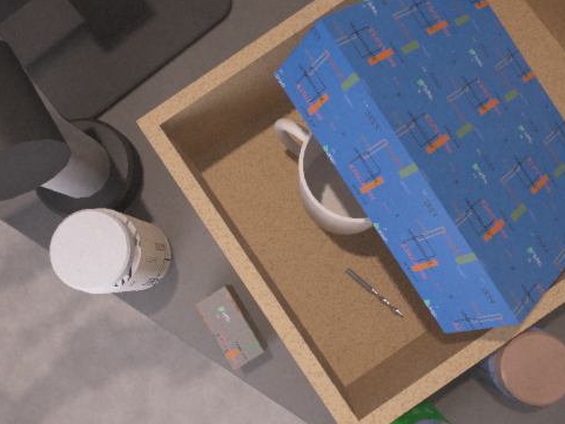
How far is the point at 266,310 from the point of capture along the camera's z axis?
1.252ft

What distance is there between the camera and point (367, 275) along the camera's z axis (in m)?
0.498

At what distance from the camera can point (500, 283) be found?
307 mm

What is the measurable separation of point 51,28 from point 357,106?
0.386 m

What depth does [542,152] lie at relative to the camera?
365 millimetres

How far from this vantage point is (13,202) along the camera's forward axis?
1.718 ft

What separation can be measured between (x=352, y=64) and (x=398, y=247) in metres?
0.126

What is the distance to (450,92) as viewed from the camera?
33.8cm

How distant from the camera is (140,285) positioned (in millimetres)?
459

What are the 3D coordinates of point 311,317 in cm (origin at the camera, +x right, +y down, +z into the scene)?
(2.9, 10.4, 49.5)

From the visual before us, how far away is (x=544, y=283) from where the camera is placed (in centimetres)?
32.5

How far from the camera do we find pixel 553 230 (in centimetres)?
34.5

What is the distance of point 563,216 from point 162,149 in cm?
29.8

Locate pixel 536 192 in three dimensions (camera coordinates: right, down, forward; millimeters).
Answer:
(173, -14, 349)

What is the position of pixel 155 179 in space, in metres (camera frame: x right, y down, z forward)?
(-0.130, -0.034, 0.521)
